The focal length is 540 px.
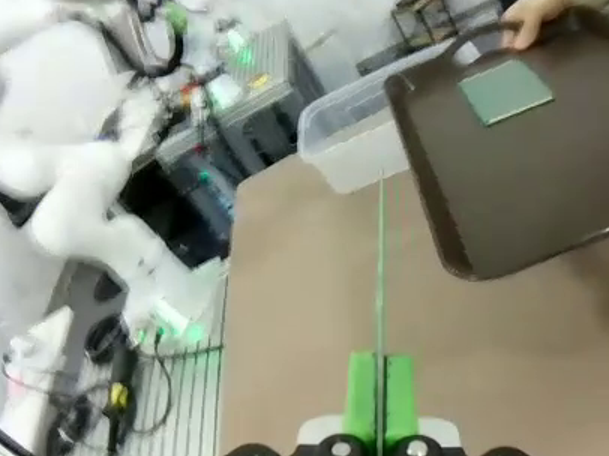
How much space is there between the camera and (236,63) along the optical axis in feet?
7.755

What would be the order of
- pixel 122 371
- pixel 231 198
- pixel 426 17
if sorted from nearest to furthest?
pixel 122 371
pixel 231 198
pixel 426 17

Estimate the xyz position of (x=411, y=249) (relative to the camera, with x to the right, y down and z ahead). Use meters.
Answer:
(0.143, 0.029, 0.708)

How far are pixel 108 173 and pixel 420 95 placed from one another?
633 millimetres

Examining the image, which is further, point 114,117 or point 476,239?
point 114,117

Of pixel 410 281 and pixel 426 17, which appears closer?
pixel 410 281

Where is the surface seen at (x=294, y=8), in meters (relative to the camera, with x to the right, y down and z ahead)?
(-0.082, -1.311, 3.032)

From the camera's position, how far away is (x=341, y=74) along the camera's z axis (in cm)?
321.6

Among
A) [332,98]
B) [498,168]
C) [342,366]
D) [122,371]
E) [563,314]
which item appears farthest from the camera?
[122,371]

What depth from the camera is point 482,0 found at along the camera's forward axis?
310.2 cm

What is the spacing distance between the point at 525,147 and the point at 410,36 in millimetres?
3047

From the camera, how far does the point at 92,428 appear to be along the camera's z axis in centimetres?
101.7

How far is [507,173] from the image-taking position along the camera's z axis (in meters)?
0.445

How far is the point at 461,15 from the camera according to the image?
3.155 meters

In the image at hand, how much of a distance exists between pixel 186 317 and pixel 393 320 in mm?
555

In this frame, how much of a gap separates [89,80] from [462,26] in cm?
238.5

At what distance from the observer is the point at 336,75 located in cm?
321.1

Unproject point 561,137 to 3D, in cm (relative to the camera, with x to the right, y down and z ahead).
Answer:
(23.2, -8.5, 44.5)

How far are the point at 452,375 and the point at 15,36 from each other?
869 millimetres

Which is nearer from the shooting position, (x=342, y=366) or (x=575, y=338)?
(x=575, y=338)

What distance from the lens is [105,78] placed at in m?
3.132

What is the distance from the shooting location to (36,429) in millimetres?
1059

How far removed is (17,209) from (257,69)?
161.6cm
